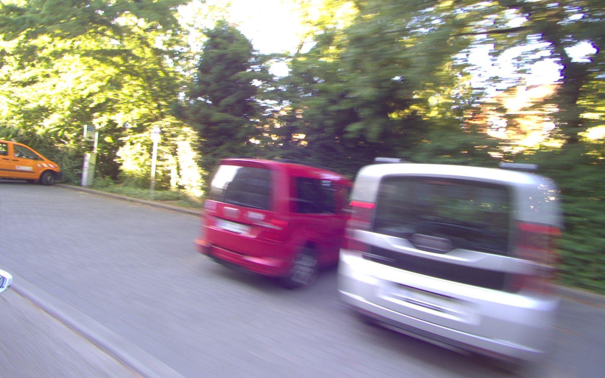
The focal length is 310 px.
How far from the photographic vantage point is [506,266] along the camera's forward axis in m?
2.55

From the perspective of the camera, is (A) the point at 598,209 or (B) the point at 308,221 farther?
(A) the point at 598,209

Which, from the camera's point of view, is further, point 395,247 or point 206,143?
point 206,143

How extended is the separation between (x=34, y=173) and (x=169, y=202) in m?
7.73

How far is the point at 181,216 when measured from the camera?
34.5 ft

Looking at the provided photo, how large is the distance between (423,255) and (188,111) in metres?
10.3

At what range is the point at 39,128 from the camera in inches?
646

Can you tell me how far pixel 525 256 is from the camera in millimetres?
2463

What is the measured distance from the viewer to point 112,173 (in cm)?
1864

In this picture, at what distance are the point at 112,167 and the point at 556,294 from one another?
20.1 metres

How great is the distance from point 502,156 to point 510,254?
18.3 ft

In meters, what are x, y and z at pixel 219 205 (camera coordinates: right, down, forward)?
(-1.26, 0.11, 4.62)

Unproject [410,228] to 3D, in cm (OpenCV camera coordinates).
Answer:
(111, 31, 325)

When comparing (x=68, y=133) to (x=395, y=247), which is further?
(x=68, y=133)

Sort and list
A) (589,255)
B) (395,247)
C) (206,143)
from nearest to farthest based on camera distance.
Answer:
(395,247) < (589,255) < (206,143)

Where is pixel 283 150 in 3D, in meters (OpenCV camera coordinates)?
(-0.68, -1.50, 10.35)

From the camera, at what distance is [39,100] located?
1647cm

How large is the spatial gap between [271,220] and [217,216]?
990mm

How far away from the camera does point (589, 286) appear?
20.1 ft

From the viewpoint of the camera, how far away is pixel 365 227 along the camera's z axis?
3.16 meters

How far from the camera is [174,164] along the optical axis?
14.5m

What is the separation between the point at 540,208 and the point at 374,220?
1.38m

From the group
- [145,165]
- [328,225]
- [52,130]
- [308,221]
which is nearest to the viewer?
[308,221]
